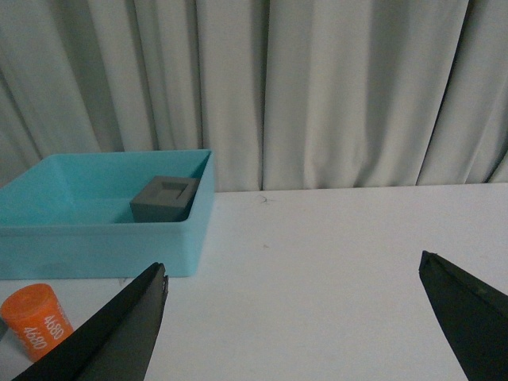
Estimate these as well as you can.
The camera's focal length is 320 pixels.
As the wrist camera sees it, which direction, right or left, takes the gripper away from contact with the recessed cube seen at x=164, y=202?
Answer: right
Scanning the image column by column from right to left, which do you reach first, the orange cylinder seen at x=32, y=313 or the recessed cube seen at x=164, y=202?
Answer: the recessed cube
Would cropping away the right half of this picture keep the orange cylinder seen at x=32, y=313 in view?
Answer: yes
